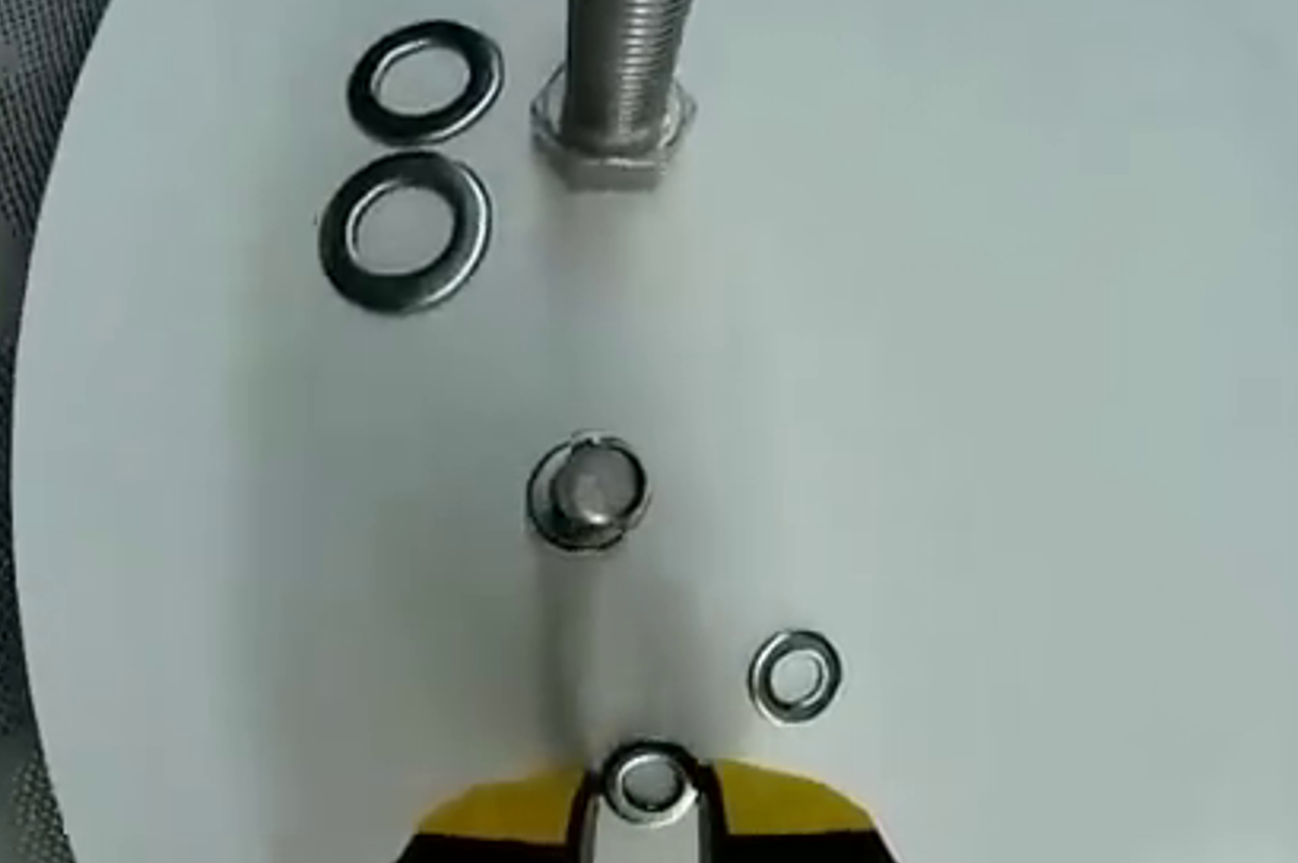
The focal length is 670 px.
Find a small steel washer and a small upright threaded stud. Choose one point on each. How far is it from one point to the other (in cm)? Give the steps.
Small steel washer: pixel (649, 785), depth ≈ 12.4 cm
Small upright threaded stud: pixel (585, 487), depth ≈ 12.6 cm
Offset in the image plane ≈ 6.1 cm
Depth offset = 12.6 - 12.4 = 0.2 cm
Distance = sqrt(offset in the image plane^2 + depth offset^2) = sqrt(6.1^2 + 0.2^2) = 6.1 cm
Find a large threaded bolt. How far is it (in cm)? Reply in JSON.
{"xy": [629, 17], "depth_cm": 8.1}
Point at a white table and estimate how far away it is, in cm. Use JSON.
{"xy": [1048, 290], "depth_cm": 13.7}
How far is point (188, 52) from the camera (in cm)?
12.6
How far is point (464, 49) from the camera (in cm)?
12.9
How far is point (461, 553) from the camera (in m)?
0.124
